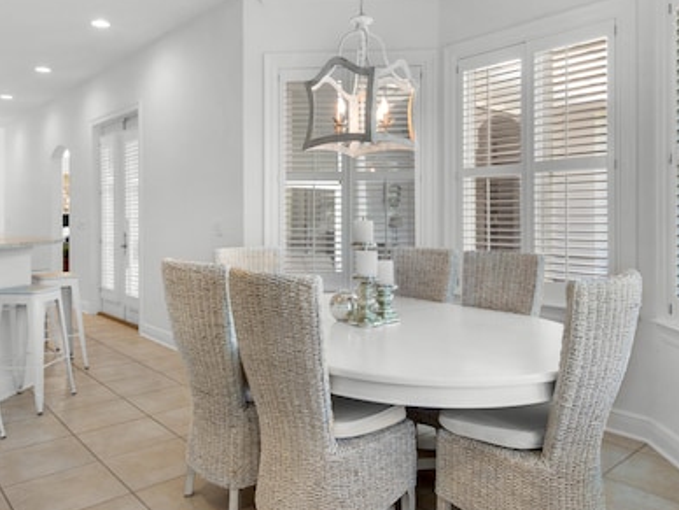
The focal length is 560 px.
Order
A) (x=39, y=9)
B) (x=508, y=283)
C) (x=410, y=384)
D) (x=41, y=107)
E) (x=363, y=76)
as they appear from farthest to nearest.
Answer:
1. (x=41, y=107)
2. (x=39, y=9)
3. (x=508, y=283)
4. (x=363, y=76)
5. (x=410, y=384)

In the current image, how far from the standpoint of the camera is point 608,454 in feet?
9.70

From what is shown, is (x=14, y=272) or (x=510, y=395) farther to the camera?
(x=14, y=272)

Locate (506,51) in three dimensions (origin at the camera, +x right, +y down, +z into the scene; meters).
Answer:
(1.08, -1.32, 3.54)

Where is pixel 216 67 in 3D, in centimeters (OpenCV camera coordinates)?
(-98, -149, 434)

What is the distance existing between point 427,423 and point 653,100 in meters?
2.04

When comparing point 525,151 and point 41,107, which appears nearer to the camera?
point 525,151

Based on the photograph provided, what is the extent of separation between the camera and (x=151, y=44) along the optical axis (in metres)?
5.21

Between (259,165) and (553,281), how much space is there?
216 centimetres

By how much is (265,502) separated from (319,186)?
2483mm

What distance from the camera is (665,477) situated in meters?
2.69

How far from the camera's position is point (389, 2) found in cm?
391

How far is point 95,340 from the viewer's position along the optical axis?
212 inches

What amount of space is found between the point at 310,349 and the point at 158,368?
120 inches

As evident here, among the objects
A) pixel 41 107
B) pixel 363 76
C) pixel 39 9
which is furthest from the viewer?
pixel 41 107

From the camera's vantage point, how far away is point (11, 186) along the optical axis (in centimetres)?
918

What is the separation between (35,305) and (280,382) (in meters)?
2.39

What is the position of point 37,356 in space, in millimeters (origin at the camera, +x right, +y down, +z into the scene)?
(-1854, 613, 3491)

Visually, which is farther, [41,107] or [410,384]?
[41,107]

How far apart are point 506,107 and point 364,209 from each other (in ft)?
3.91

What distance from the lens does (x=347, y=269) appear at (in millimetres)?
4120

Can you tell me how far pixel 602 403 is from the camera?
182 cm

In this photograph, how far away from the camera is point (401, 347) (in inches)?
82.0
